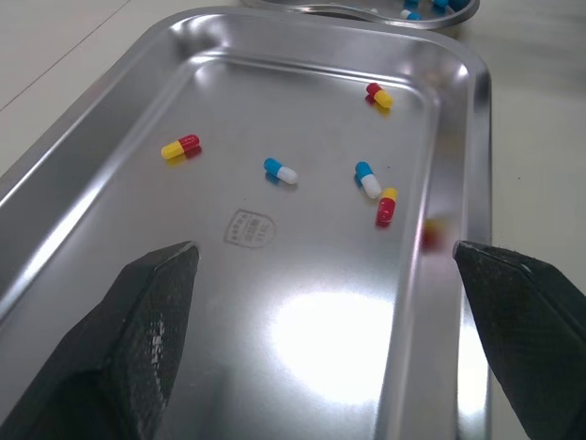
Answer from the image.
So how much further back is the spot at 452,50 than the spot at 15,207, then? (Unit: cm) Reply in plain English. The spot at 452,50 is 4.0 centimetres farther back.
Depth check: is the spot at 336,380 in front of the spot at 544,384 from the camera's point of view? no
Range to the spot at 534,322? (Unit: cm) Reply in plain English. I'd estimate 6.8 centimetres.
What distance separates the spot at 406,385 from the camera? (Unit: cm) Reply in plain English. Depth: 12.9 centimetres.
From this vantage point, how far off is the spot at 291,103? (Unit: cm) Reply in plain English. It's about 23.8 centimetres away.
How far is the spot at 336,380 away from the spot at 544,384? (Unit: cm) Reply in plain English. My estimate is 8.4 centimetres.
